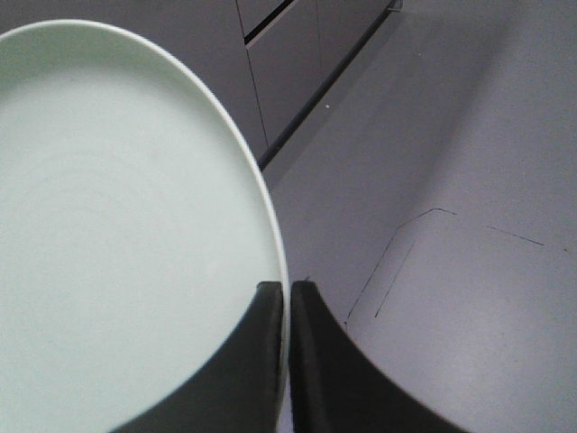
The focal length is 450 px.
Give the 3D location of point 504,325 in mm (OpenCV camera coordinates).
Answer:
(528, 302, 1097)

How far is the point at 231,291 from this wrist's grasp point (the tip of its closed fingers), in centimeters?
5.0

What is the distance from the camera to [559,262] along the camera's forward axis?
47.42 inches

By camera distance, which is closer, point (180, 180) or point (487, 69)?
point (180, 180)

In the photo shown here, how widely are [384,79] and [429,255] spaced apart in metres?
0.952

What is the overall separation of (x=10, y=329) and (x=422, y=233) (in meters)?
1.247

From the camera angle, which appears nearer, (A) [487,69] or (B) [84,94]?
(B) [84,94]

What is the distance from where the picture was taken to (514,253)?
1.238 m

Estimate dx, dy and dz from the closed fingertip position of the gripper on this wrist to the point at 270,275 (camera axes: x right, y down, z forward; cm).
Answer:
(-0.7, -0.3, 4.1)

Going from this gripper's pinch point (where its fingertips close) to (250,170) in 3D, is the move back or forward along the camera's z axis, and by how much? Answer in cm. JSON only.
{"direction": "forward", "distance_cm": 4.0}

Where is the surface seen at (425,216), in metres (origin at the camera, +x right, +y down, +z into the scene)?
(0.422, 0.043, 1.369)

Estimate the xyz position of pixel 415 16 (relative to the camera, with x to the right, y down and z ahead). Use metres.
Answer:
(0.642, -0.942, 2.272)

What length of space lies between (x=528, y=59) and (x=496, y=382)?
1452 mm

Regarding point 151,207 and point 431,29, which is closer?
point 151,207

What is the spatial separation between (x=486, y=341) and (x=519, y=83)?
1.181 m

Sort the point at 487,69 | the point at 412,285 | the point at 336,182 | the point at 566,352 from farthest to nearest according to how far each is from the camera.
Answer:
the point at 487,69 → the point at 336,182 → the point at 412,285 → the point at 566,352

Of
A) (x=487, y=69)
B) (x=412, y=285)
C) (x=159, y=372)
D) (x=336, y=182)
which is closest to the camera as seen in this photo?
(x=159, y=372)

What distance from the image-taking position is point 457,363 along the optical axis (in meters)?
1.041

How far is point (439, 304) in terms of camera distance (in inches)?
45.41

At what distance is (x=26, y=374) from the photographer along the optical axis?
18.1 cm

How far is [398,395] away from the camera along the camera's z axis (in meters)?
0.068

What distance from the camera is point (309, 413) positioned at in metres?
0.067

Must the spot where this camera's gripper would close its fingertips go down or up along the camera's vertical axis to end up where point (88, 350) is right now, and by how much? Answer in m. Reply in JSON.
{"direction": "down", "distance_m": 0.029}

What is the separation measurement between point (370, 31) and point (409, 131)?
805mm

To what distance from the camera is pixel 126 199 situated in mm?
182

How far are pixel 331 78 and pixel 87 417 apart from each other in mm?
1909

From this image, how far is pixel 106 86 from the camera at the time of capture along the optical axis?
18.9 centimetres
